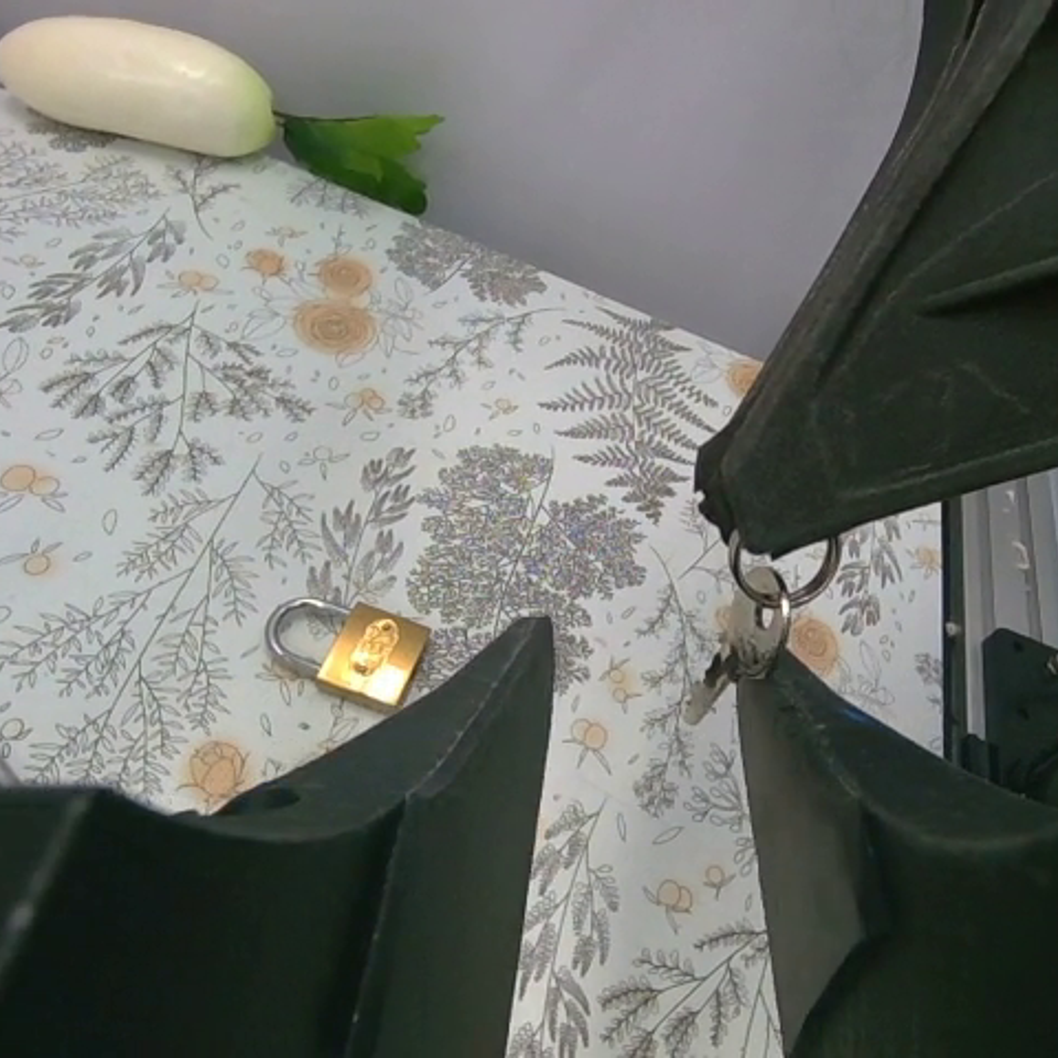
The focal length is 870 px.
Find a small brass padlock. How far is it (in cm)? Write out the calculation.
Pixel: (375, 651)
Endpoints: (271, 614), (413, 673)
Apparent size = √((413 − 271)² + (673 − 614)²) = 154 px
Real size ≈ 5.8 cm
Depth = focal length × real size ÷ apparent size = 870 × 5.8 ÷ 154 = 32.8 cm
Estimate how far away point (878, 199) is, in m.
0.110
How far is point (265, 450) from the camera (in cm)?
37.6
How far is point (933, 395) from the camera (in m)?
0.106
